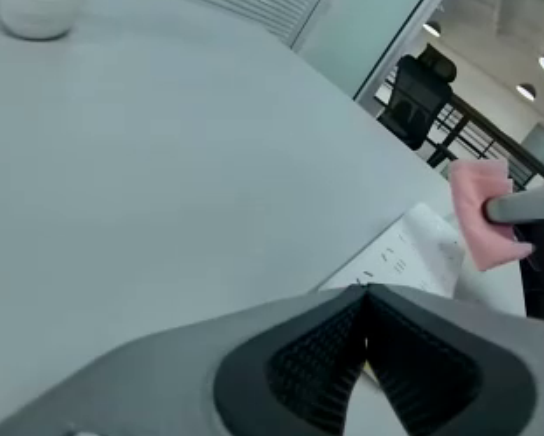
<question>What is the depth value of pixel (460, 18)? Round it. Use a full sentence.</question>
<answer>The z-distance from the camera to pixel (460, 18) is 245 centimeters.</answer>
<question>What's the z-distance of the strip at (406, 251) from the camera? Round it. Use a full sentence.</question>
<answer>The z-distance from the camera to the strip at (406, 251) is 22 centimeters.</answer>
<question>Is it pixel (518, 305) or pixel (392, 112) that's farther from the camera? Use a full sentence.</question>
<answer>Looking at pixel (518, 305) and pixel (392, 112), the one further back is pixel (392, 112).</answer>
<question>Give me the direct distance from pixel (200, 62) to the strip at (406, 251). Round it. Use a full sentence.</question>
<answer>The distance separating pixel (200, 62) and the strip at (406, 251) is roughly 40 centimeters.</answer>
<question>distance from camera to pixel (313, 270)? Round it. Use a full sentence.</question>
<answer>Pixel (313, 270) lies at roughly 21 centimeters from the camera.</answer>
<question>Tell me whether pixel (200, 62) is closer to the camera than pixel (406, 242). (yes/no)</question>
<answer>no</answer>
